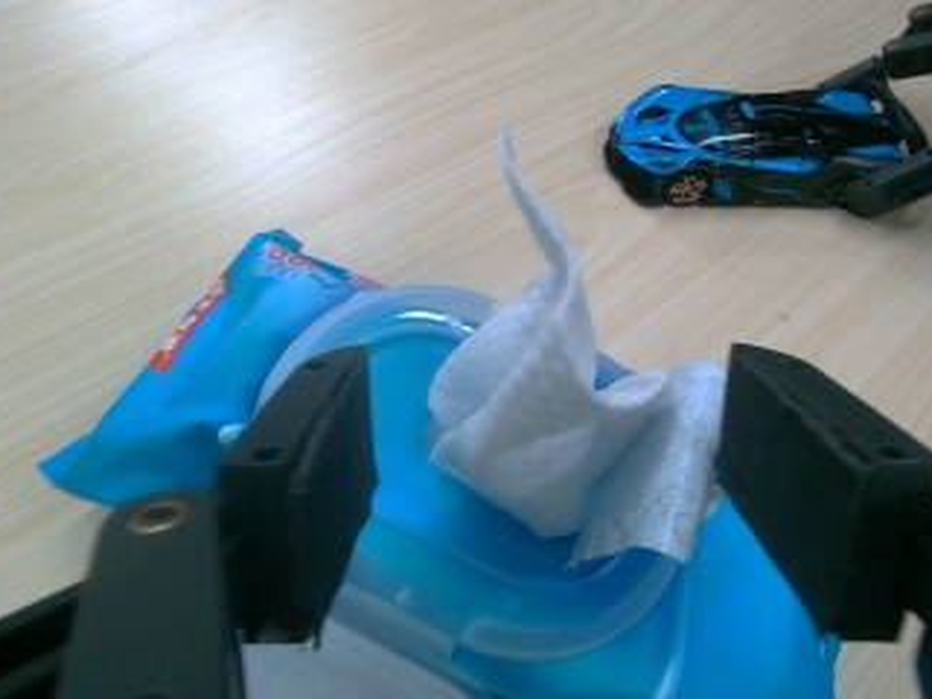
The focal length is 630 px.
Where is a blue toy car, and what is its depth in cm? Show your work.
Pixel: (706, 147)
Edge pixels: (607, 145), (904, 145)
Size in pixels = 904 - 607 = 297 px
Real size: about 14.9 cm
Distance = focal length * real size / size in pixels = 630 * 14.9 / 297 = 31.6 cm
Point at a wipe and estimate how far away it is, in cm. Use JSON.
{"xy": [586, 458], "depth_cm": 11.9}
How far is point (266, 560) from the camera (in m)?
0.070
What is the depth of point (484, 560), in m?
0.135
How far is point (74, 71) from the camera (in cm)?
33.7
